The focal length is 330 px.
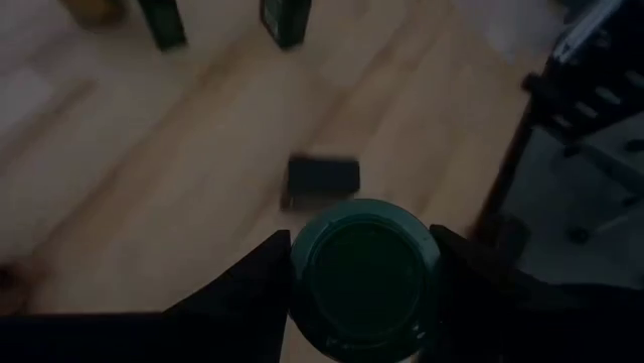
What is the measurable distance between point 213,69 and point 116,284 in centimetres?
23.2

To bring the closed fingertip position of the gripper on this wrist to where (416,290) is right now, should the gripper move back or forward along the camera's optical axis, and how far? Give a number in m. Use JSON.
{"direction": "back", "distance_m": 0.023}

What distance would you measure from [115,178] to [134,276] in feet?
0.303

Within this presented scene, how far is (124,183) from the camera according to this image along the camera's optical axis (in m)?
0.302

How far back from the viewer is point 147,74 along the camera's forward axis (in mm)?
335

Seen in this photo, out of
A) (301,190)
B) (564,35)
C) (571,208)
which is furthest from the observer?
(571,208)

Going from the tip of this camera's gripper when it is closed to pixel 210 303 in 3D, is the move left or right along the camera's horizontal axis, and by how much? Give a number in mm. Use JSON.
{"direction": "left", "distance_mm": 31}

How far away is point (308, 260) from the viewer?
0.090 metres

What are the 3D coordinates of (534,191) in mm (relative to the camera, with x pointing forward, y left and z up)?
(1432, -933, -30)

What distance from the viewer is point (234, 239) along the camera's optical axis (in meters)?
0.308

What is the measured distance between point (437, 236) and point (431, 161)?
0.297m

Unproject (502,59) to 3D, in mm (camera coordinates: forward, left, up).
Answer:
(442, -244, 170)

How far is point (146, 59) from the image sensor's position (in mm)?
339

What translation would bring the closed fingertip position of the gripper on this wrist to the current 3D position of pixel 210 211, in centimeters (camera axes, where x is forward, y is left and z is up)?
(20.1, 11.9, -0.7)

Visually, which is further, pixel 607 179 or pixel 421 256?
pixel 607 179

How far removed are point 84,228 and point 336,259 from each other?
291 millimetres

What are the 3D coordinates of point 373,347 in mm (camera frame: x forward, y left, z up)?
(85, -13, -43)

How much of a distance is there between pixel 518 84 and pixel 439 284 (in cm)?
45.2

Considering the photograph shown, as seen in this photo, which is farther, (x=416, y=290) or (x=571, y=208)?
(x=571, y=208)

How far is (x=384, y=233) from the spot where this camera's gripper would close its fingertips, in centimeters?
2.0

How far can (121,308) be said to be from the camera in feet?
0.900

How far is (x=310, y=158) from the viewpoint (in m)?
0.257

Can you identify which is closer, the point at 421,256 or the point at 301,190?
the point at 421,256

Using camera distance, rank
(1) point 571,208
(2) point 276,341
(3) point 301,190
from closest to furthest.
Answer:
1. (2) point 276,341
2. (3) point 301,190
3. (1) point 571,208

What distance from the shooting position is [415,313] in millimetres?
86

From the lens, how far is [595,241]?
55.54 inches

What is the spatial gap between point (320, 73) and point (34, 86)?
0.933 feet
